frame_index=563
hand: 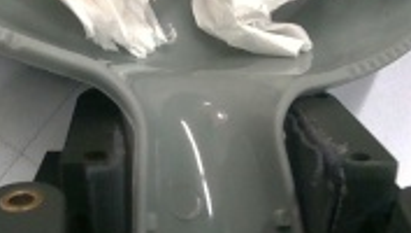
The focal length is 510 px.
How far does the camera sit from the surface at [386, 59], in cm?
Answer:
around 10.3 centimetres
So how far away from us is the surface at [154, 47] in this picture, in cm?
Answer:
around 10.8 centimetres
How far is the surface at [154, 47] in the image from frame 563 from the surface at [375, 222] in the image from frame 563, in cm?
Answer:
around 5.7 centimetres
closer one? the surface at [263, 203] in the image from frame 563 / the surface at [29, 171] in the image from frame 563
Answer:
the surface at [263, 203] in the image from frame 563
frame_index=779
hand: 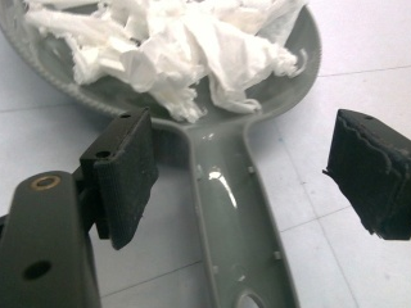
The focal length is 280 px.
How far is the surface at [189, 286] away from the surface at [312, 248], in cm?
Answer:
around 6.5 centimetres
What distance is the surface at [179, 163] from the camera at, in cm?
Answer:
around 14.2 centimetres
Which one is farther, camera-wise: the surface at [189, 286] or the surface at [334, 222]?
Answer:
the surface at [334, 222]
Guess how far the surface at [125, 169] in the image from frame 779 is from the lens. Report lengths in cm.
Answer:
around 7.5 centimetres
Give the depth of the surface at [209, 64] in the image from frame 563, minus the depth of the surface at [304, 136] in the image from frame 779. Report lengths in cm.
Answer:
-5.8 centimetres
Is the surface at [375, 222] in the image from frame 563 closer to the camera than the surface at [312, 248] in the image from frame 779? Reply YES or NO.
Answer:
YES
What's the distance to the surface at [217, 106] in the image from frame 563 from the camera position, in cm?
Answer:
around 9.3 centimetres
